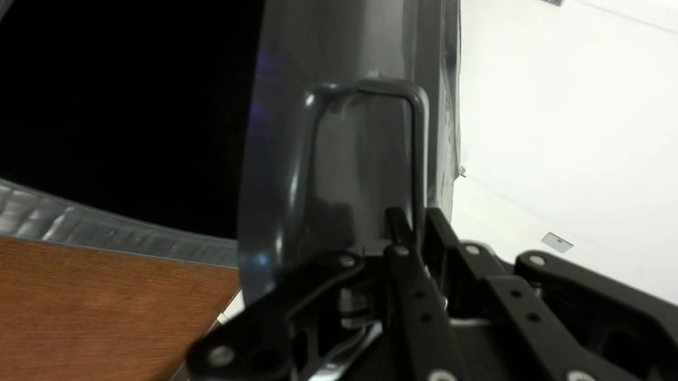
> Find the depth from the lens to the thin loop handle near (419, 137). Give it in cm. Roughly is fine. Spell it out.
thirteen centimetres
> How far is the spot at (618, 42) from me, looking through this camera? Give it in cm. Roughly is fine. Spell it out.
eighty-one centimetres
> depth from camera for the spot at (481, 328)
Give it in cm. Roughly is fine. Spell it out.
nine centimetres
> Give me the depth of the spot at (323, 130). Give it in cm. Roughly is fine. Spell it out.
thirteen centimetres
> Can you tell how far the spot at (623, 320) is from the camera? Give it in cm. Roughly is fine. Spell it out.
ten centimetres
